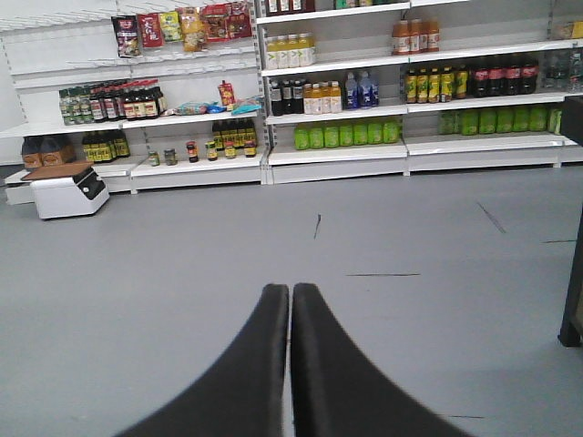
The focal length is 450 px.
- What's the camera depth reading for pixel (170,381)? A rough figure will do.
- approx. 1.4 m
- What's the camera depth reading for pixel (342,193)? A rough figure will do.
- approx. 2.7 m
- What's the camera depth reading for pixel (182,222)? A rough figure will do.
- approx. 2.6 m
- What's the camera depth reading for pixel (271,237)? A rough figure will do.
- approx. 2.3 m
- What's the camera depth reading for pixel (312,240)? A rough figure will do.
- approx. 2.2 m
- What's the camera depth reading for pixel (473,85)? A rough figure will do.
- approx. 2.9 m
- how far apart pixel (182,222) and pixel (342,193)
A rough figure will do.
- approx. 1.0 m
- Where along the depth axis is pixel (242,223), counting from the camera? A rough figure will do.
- approx. 2.5 m
